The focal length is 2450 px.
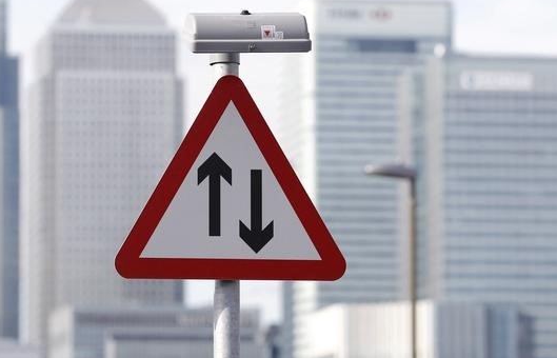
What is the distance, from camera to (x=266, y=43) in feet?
31.4

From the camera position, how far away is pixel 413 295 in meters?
39.8

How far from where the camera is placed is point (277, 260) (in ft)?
31.8

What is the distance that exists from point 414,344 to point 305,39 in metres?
30.5

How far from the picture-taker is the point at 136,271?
31.6ft

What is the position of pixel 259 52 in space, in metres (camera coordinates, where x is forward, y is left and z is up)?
(9.61, 0.07, 0.50)

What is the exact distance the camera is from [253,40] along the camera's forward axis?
377 inches

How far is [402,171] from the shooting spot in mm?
40559

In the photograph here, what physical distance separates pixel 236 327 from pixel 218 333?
2.9 inches

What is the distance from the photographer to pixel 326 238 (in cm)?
982

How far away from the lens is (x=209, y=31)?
9661mm

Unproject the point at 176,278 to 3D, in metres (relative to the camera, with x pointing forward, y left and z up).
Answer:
(9.61, 0.40, -0.39)

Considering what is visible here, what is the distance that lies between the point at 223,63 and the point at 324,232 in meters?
0.79

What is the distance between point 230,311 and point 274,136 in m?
0.78

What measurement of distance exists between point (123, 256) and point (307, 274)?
2.47 feet

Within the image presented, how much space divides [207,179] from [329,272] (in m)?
0.64

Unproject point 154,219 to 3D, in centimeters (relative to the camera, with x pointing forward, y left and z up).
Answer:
(967, 49, -16)

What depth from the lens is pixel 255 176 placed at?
31.9 ft
